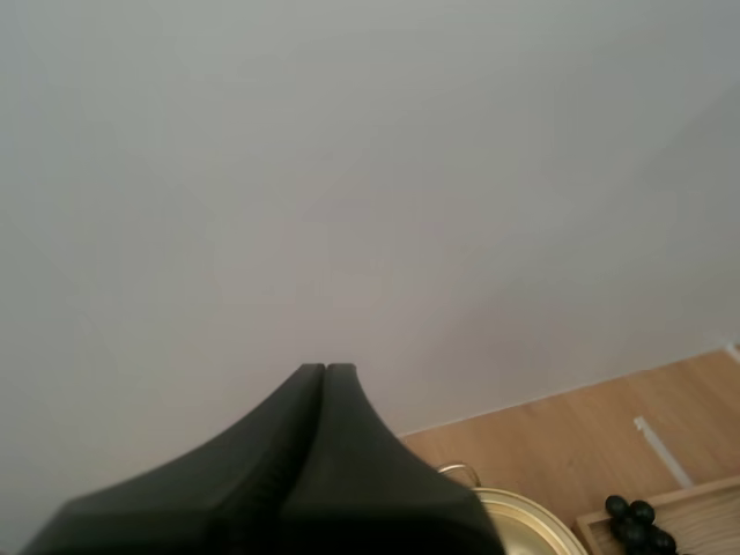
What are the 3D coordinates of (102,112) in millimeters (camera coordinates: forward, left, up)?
(270, 167, 99)

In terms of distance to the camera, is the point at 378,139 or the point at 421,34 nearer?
the point at 421,34

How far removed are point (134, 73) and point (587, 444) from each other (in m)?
0.557

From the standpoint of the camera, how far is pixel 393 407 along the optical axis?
0.526 meters

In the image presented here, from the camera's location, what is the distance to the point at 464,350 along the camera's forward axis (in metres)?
0.485

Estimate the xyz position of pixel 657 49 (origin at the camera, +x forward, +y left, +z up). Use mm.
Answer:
(320, -201, 164)

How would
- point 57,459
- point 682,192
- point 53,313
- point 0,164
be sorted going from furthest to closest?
point 57,459, point 682,192, point 53,313, point 0,164

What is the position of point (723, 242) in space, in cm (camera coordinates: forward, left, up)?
(45.9, -35.6, 3.5)

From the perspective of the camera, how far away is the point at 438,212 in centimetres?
36.7

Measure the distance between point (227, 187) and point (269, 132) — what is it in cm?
5.1

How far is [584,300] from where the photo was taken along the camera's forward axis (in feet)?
1.553

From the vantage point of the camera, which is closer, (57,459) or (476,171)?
(476,171)

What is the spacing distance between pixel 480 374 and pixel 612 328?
160 mm

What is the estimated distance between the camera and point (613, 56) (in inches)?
12.46

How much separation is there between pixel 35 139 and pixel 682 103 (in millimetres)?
460

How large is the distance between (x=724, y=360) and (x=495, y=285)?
0.366 m

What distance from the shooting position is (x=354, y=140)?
0.315 metres

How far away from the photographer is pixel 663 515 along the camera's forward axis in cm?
43.8

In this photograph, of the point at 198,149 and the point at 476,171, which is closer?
the point at 198,149

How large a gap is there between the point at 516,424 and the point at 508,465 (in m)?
0.055

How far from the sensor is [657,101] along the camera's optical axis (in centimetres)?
34.5

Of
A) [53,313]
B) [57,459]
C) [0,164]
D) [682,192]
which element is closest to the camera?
[0,164]

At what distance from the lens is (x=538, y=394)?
56.8 cm
